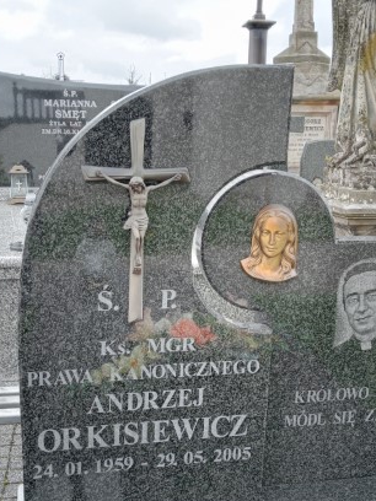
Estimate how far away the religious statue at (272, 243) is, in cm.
133.7
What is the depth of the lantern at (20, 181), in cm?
516.6
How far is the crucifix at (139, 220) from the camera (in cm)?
119.9
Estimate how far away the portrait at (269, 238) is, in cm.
133.7
